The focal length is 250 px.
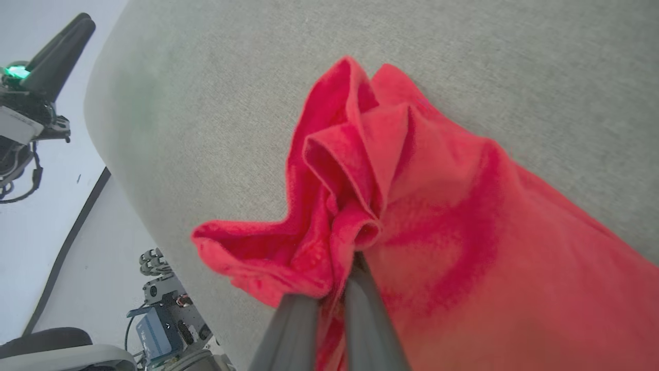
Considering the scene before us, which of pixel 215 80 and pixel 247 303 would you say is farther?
pixel 215 80

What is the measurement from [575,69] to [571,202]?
79 mm

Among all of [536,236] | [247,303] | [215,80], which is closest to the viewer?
[536,236]

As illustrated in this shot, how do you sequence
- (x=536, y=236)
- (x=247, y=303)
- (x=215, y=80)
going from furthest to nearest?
(x=215, y=80) > (x=247, y=303) > (x=536, y=236)

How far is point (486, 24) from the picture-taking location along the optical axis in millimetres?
169

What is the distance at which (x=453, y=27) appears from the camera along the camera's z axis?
7.00 inches

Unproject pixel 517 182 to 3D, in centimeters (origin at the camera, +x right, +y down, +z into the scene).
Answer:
(9.6, -1.1, 13.0)

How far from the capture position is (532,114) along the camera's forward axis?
14.7cm

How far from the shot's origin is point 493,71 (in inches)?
6.31

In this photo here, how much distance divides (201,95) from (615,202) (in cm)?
36.2

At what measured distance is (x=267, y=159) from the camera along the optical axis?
23.2 cm

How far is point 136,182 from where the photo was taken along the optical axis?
31.9cm

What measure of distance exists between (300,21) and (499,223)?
246 millimetres

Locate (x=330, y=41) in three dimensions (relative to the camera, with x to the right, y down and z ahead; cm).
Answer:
(0.0, -14.1, 22.2)

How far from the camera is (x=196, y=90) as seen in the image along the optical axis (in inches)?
11.79

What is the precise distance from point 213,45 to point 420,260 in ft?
1.089

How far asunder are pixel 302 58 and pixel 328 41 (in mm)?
27

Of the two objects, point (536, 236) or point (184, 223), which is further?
point (184, 223)

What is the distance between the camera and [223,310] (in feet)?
0.756

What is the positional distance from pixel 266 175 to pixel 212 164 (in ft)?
0.255

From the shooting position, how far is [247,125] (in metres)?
0.251

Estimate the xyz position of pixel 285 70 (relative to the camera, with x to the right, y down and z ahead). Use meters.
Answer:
(-0.042, -0.125, 0.240)

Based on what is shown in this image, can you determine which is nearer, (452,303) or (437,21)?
(452,303)
